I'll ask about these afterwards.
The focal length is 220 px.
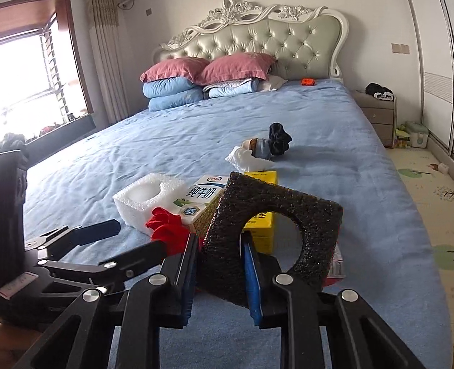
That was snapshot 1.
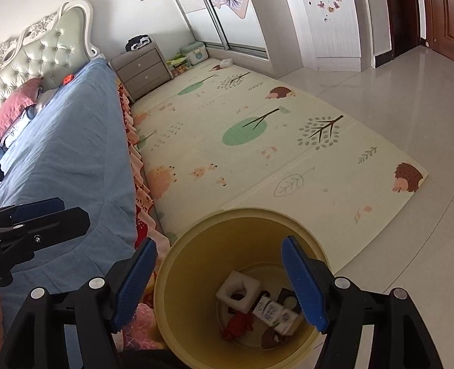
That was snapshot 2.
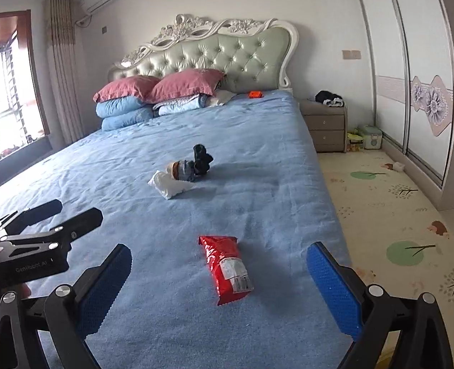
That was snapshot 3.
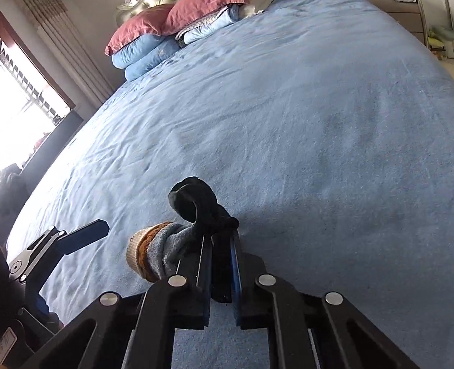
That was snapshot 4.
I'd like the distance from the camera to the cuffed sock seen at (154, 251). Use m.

It's roughly 0.14 meters from the lens.

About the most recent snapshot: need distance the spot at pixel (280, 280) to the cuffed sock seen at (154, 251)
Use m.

About 0.09 meters apart.

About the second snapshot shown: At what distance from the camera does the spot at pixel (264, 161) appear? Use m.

Depth: 0.79 meters.

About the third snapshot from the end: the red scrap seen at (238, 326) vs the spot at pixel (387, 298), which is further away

The red scrap seen at (238, 326) is more distant.

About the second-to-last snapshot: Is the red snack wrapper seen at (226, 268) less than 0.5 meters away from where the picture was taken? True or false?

true

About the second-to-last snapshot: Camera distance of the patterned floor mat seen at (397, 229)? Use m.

About 0.83 meters from the camera.

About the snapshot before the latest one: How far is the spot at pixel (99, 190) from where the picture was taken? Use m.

That's 0.51 meters.

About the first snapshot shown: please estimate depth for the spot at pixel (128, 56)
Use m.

I'd estimate 2.24 meters.

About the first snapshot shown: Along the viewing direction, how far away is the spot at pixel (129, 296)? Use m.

0.06 meters, roughly.

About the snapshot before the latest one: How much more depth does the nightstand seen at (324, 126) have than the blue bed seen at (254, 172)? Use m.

Just about 1.17 meters.

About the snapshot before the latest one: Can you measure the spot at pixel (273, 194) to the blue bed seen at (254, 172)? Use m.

It's about 0.10 meters.

